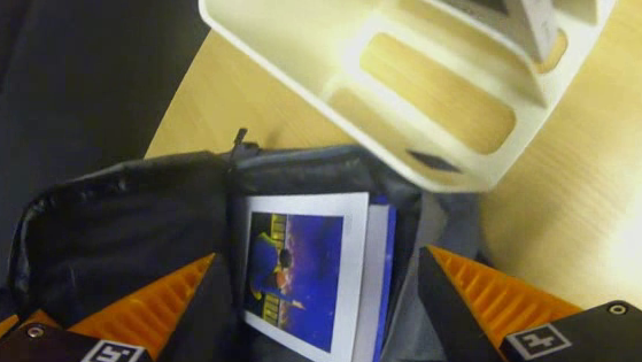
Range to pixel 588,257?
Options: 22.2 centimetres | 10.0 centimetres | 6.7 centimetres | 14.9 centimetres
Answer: 22.2 centimetres
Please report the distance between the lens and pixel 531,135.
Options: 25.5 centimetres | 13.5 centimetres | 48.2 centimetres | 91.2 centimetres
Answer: 25.5 centimetres
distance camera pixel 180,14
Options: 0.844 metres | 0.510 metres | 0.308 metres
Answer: 0.510 metres
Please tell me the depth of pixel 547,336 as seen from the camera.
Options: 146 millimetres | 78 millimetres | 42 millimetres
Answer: 78 millimetres
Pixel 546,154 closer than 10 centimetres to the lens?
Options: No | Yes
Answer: No
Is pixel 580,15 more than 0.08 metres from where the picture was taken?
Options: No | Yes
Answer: Yes
